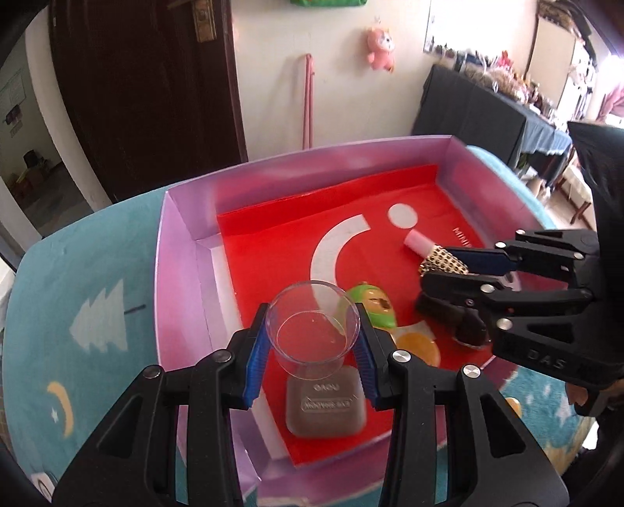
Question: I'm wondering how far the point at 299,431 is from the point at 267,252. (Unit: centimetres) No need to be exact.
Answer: Around 14 centimetres, point to point.

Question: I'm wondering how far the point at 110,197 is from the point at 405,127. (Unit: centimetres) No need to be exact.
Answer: Around 175 centimetres, point to point.

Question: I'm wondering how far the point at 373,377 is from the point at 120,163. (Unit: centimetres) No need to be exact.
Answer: Around 119 centimetres, point to point.

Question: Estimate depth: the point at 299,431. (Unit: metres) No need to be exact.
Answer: Estimated at 0.11 metres.

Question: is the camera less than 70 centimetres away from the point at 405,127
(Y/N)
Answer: N

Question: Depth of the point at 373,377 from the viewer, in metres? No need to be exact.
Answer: Approximately 0.07 metres.

